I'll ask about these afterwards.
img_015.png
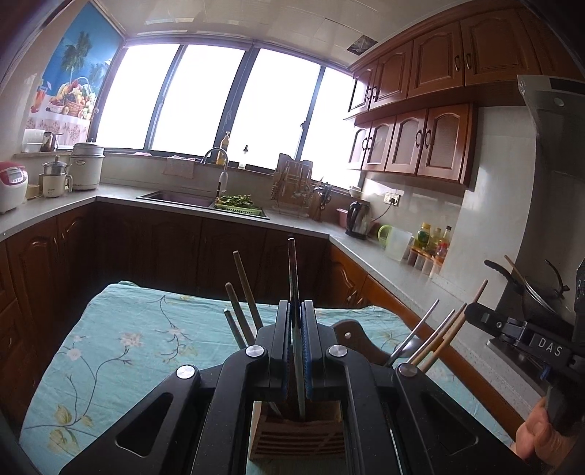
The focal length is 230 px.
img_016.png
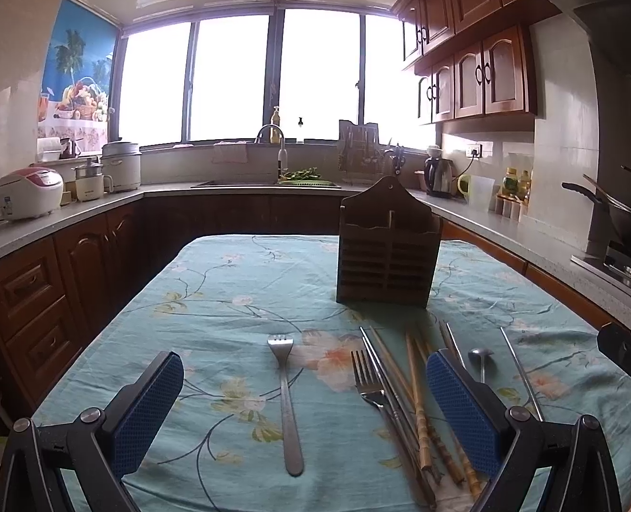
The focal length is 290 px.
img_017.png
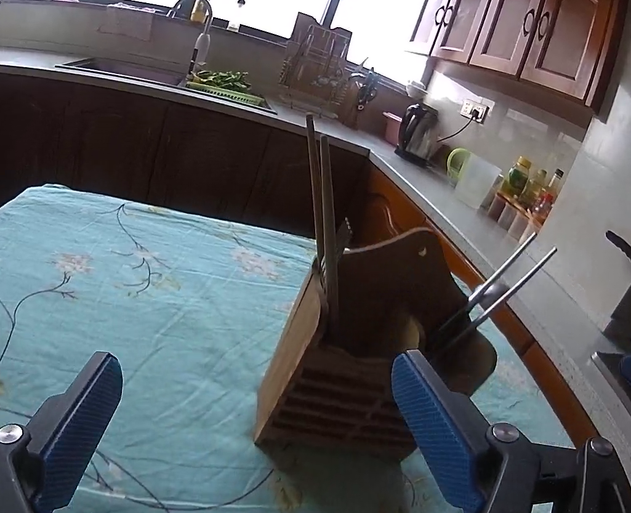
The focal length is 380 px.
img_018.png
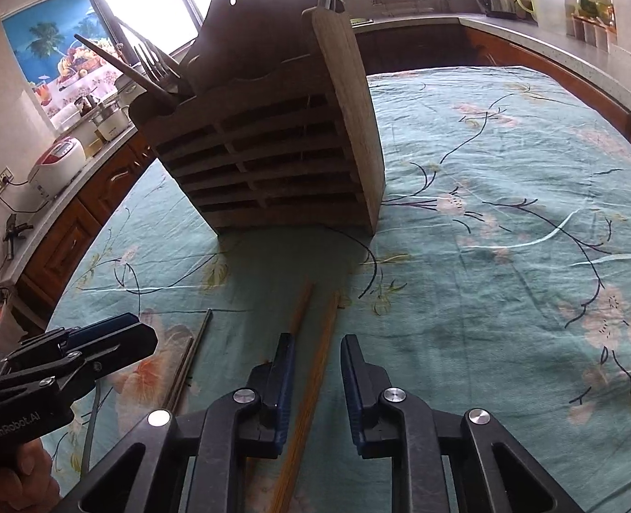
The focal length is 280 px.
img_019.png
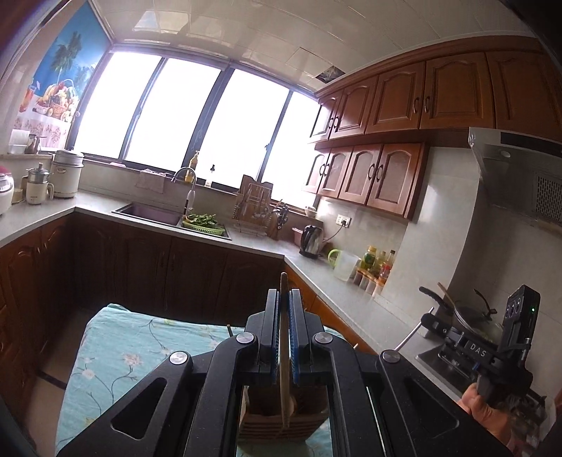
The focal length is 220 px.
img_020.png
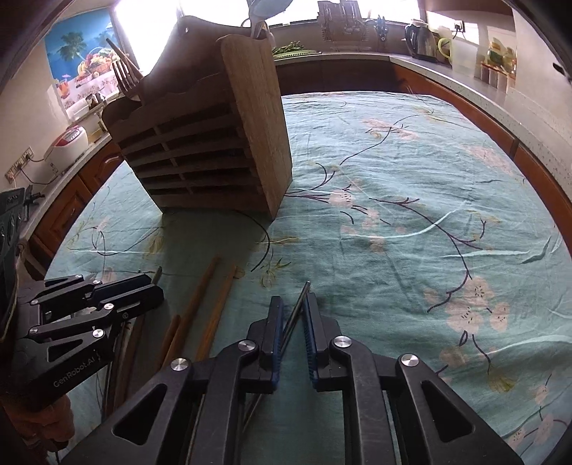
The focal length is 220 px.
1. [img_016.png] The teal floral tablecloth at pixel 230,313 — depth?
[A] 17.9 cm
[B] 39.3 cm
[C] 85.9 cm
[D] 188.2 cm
[B]
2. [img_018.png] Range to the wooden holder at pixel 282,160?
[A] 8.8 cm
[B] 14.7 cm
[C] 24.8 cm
[B]
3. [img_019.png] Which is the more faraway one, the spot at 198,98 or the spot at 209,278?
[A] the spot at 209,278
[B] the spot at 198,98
[B]
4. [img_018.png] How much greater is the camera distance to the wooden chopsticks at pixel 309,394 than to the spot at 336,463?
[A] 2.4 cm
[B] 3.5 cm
[A]
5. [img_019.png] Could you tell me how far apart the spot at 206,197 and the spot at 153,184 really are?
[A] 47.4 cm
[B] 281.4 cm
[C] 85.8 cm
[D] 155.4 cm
[A]
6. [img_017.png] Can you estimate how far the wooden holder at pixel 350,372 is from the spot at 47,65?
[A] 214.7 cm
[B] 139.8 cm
[B]
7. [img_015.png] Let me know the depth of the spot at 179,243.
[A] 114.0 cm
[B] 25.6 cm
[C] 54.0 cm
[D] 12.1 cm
[A]
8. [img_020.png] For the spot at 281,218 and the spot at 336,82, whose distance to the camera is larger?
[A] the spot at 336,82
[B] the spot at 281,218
[A]
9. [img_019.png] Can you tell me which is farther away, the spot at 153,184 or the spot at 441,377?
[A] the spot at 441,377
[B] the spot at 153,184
[B]
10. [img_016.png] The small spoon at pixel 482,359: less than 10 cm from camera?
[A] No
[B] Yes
[A]
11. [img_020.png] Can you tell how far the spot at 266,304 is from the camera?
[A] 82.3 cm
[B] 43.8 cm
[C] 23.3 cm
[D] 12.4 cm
[D]
